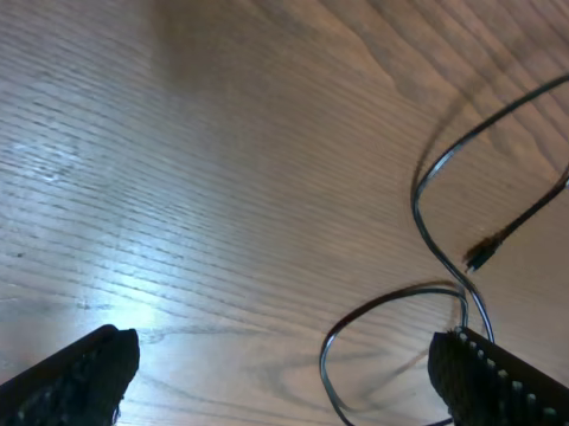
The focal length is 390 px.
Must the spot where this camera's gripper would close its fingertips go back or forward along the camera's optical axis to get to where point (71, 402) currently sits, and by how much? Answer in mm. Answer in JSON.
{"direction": "back", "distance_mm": 19}

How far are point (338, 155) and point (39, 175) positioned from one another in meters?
0.156

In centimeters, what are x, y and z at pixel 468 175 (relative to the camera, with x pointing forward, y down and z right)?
(26.3, -2.6, 12.6)

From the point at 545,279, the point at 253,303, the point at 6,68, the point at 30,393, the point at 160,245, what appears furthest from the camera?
the point at 545,279

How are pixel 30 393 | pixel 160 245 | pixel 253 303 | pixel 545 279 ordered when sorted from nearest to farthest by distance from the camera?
pixel 30 393
pixel 160 245
pixel 253 303
pixel 545 279

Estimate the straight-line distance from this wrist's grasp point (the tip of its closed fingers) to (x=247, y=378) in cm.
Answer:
21.6

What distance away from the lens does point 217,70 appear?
0.187 meters

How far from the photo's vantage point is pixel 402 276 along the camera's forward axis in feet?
0.945

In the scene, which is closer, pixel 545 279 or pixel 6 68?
pixel 6 68

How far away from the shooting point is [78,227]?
0.661 feet

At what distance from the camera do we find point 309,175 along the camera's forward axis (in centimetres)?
22.7

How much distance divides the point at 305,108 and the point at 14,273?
17.8 centimetres

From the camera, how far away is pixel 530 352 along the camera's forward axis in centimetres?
39.4

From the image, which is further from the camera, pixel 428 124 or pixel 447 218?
pixel 447 218

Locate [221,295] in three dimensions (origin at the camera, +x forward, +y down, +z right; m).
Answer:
(0.247, 0.053, -0.041)

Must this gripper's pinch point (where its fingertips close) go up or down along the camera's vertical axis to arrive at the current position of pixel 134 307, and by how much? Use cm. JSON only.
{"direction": "down", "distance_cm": 2.3}

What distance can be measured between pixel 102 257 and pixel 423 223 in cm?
20.7

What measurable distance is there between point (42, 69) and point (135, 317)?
14.6 cm

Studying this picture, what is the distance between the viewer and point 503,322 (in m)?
0.354

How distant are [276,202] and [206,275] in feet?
0.205

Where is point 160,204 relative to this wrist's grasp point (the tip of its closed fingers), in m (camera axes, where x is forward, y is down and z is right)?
(0.114, -0.039, -0.067)

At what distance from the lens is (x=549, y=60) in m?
0.239

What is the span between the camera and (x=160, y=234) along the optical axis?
0.217 metres

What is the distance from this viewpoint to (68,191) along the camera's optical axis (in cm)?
19.2

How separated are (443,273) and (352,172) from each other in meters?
0.129

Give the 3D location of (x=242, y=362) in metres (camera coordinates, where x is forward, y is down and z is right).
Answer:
(0.280, 0.109, -0.031)
